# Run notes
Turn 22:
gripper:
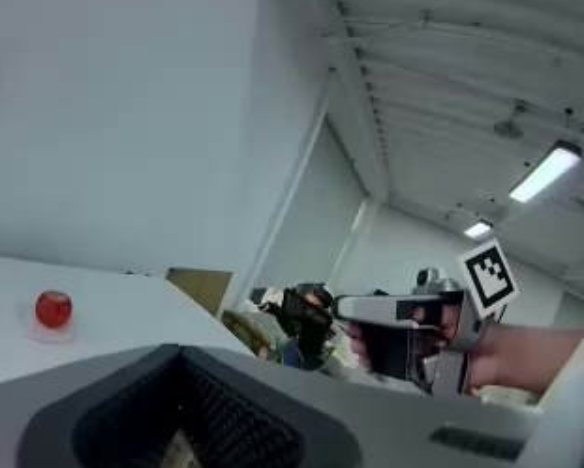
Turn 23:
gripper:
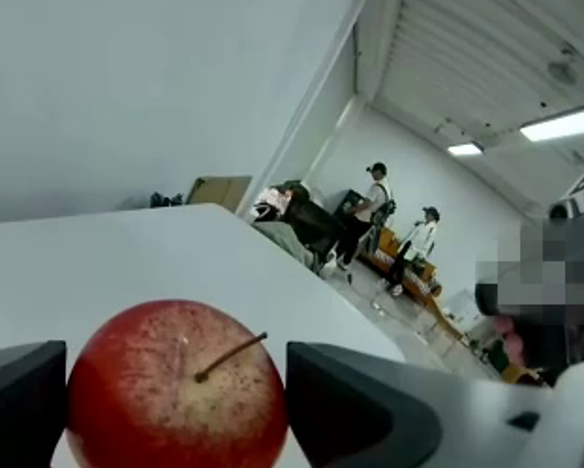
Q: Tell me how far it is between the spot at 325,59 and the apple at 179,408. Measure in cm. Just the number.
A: 182
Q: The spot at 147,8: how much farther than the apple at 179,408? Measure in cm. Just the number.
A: 29
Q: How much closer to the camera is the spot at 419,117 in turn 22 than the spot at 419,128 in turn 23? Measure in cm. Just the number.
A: 227
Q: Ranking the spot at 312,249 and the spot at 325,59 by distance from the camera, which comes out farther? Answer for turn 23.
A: spot at 312,249
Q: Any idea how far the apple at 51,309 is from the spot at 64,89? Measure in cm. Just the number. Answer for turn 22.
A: 63
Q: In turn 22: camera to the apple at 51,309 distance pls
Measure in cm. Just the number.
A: 41
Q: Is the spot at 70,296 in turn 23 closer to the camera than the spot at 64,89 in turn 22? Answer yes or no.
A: Yes
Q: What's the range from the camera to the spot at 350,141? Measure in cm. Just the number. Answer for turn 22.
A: 339
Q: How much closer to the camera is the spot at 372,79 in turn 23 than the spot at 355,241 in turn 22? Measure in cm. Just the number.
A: 148
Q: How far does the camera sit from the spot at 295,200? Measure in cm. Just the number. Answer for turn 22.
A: 279
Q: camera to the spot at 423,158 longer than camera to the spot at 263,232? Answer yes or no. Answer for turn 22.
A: Yes
